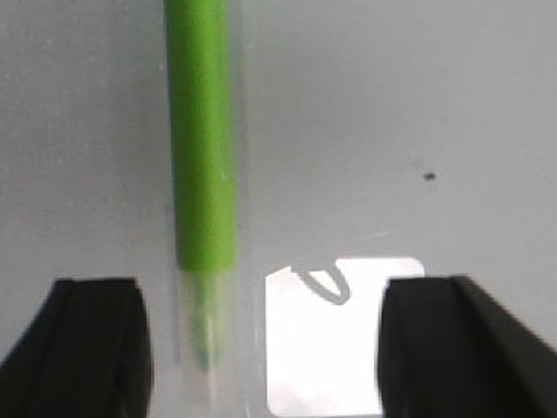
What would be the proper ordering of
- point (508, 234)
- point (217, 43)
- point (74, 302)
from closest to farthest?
1. point (74, 302)
2. point (217, 43)
3. point (508, 234)

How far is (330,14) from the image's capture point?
0.672ft

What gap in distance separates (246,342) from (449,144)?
3.14 inches

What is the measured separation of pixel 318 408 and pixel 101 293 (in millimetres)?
124

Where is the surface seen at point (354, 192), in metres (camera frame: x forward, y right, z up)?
(0.213, 0.021, 0.005)

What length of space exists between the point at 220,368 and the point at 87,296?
0.11m

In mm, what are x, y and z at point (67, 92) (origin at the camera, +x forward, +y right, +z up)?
(201, -57, 32)

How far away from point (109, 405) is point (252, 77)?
130mm

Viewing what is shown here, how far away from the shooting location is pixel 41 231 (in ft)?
0.67

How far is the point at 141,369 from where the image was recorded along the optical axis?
0.11m

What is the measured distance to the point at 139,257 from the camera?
8.24 inches

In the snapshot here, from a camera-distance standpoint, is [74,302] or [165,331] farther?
[165,331]

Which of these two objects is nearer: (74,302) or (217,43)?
(74,302)

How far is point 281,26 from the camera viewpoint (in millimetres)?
204

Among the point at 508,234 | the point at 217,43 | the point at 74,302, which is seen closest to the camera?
the point at 74,302

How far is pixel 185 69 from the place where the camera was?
19.4 centimetres

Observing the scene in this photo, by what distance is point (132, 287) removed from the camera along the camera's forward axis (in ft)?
0.36

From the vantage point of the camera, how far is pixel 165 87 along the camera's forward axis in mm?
203

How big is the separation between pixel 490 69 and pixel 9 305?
148 millimetres

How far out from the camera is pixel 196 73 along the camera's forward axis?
0.19 meters

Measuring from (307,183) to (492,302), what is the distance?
107 mm

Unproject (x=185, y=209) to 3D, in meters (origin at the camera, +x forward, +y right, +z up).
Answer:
(0.202, -0.025, 0.000)
